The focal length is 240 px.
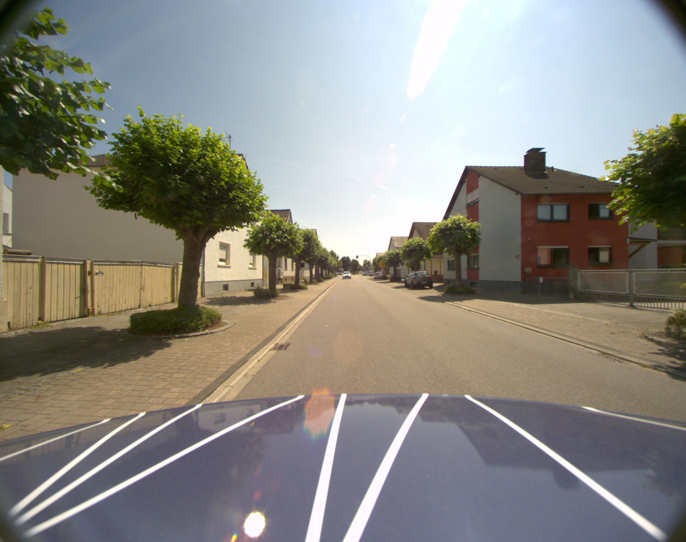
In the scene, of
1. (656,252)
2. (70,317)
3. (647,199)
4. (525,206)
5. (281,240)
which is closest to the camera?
(647,199)

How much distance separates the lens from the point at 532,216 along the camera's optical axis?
578 inches

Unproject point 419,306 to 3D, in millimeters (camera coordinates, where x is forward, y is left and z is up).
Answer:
(10936, -3394, -1504)

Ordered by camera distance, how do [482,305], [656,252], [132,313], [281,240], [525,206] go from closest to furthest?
[132,313]
[482,305]
[281,240]
[525,206]
[656,252]

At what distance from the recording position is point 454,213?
23843 millimetres

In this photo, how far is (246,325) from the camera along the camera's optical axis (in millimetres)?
7391

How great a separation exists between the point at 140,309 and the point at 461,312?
12.2 m

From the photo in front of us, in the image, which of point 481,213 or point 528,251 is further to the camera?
point 481,213

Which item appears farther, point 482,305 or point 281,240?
point 281,240

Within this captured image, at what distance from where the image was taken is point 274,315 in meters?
9.07

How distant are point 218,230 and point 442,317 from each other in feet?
24.5

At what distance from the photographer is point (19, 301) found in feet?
18.3

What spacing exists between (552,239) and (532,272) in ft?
7.69

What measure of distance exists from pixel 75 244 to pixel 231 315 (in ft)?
35.4

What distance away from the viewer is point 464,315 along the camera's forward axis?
8.93 m

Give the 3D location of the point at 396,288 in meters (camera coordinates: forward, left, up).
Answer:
(22.50, -4.91, -1.39)

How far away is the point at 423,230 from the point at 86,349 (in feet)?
114

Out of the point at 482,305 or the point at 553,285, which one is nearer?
the point at 482,305

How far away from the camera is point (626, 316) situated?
7944 mm

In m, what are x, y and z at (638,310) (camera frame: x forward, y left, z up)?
(9.01, -11.01, -1.36)

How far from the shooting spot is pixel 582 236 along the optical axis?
14.6m

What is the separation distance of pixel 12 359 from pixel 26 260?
2.78 metres

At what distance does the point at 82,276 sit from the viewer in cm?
695
